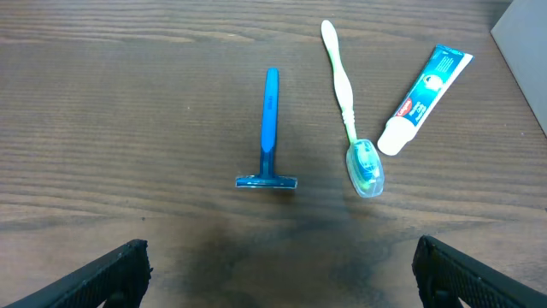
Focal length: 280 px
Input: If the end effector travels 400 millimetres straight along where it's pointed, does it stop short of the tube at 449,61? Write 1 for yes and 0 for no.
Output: 0
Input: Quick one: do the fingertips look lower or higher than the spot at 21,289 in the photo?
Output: higher
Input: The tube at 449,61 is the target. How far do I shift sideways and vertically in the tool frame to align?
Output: 15.2 centimetres right and 4.0 centimetres up
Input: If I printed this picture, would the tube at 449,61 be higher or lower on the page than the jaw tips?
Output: higher
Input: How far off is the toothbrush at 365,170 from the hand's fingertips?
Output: 10.9 centimetres
